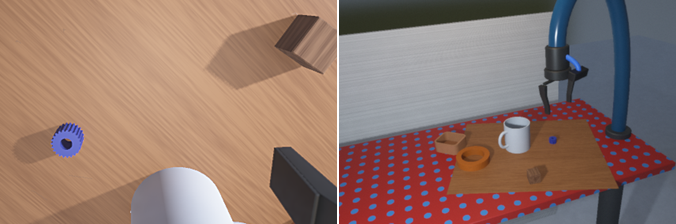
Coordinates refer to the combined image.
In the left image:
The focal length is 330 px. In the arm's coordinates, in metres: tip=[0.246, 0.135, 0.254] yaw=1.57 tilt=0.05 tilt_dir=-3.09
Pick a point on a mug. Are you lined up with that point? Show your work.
Mug: at (189, 218)
Where the gripper would land: (130, 67)
Offset right in the picture: about 0.042 m
Offset up in the picture: about -0.095 m
Picture right, in the arm's axes = (cos(yaw), sin(yaw)) = (cos(1.57), sin(1.57)) = (0.001, 1.000)
Picture up, in the arm's axes = (-sin(yaw), cos(yaw)) = (-1.000, 0.001)
Move = offset right * picture right + offset up * picture up = 0.042 * (0.001, 1.000) + (-0.095) * (-1.000, 0.001) = (0.095, 0.042) m
Target = tip + move = (0.246, 0.135) + (0.095, 0.042) = (0.341, 0.177) m
Distance to move = sqrt(0.095^2 + 0.042^2) = 0.104 m
Lined up (within 0.02 m)? 0.104 >= 0.02, so no
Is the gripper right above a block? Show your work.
Block: at (312, 43)
Where the gripper would land: (130, 67)
Offset right in the picture: about 0.140 m
Offset up in the picture: about 0.026 m
Picture right, in the arm's axes = (cos(yaw), sin(yaw)) = (cos(1.57), sin(1.57)) = (0.001, 1.000)
Picture up, in the arm's axes = (-sin(yaw), cos(yaw)) = (-1.000, 0.001)
Move = offset right * picture right + offset up * picture up = 0.140 * (0.001, 1.000) + 0.026 * (-1.000, 0.001) = (-0.026, 0.140) m
Target = tip + move = (0.246, 0.135) + (-0.026, 0.140) = (0.220, 0.275) m
Distance to move = sqrt((-0.026)^2 + 0.140^2) = 0.142 m
Lined up (within 0.02 m)? 0.142 >= 0.02, so no
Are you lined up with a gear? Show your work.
Gear: at (65, 145)
Where the gripper would land: (130, 67)
Offset right in the picture: about -0.057 m
Offset up in the picture: about -0.068 m
Picture right, in the arm's axes = (cos(yaw), sin(yaw)) = (cos(1.57), sin(1.57)) = (0.001, 1.000)
Picture up, in the arm's axes = (-sin(yaw), cos(yaw)) = (-1.000, 0.001)
Move = offset right * picture right + offset up * picture up = -0.057 * (0.001, 1.000) + (-0.068) * (-1.000, 0.001) = (0.068, -0.057) m
Target = tip + move = (0.246, 0.135) + (0.068, -0.057) = (0.314, 0.078) m
Distance to move = sqrt(0.068^2 + (-0.057)^2) = 0.089 m
Lined up (within 0.02 m)? 0.089 >= 0.02, so no
